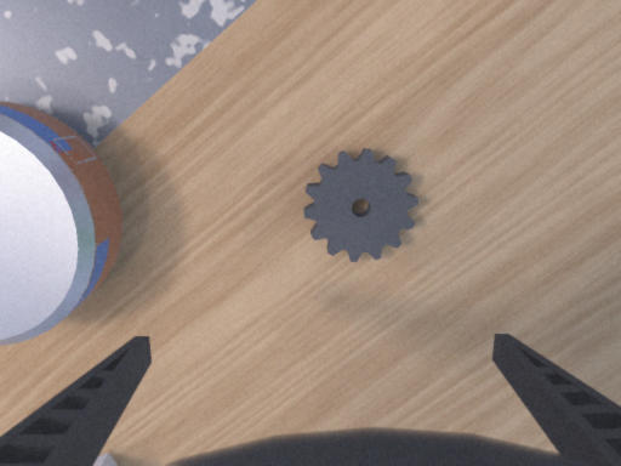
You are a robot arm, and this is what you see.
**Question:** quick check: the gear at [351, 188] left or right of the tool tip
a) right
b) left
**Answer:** a

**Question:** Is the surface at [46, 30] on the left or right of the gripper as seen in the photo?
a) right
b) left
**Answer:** b

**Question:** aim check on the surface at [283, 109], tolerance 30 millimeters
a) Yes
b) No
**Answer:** b

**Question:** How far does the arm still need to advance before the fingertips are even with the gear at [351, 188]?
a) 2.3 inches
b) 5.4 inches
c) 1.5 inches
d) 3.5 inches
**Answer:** a

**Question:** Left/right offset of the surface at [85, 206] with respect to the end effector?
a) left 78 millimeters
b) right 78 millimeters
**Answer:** a

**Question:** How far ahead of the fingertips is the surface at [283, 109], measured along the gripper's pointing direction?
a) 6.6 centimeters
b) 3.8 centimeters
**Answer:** a

